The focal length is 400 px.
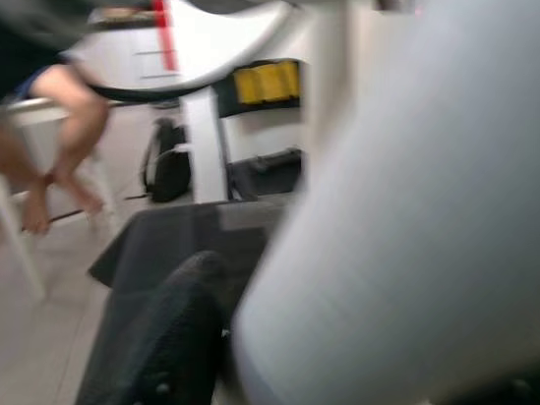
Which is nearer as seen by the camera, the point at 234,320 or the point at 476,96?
the point at 476,96

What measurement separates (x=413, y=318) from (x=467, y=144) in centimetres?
2.8

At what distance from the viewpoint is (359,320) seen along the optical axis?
0.067m

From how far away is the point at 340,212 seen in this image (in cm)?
7.1

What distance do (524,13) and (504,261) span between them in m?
0.034

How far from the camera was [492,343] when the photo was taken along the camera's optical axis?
0.198 feet

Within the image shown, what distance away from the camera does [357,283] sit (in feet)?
0.218

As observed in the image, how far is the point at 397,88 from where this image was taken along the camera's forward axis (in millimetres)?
64

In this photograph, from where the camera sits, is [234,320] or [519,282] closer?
[519,282]

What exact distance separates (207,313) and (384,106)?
48mm

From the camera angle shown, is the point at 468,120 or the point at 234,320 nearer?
the point at 468,120

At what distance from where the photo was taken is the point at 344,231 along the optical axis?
7.0 cm

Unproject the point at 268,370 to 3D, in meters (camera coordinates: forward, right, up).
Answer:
(0.071, 0.000, -0.030)

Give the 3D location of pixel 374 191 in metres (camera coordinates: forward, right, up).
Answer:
(0.065, 0.017, 0.002)

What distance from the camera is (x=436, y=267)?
0.189 feet

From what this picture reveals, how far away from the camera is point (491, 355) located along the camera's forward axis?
6.2 cm

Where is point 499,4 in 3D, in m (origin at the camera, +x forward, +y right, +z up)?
(0.055, 0.032, 0.027)

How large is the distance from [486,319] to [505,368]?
0.040 feet

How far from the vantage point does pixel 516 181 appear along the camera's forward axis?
0.053m

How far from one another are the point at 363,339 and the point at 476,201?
0.098ft
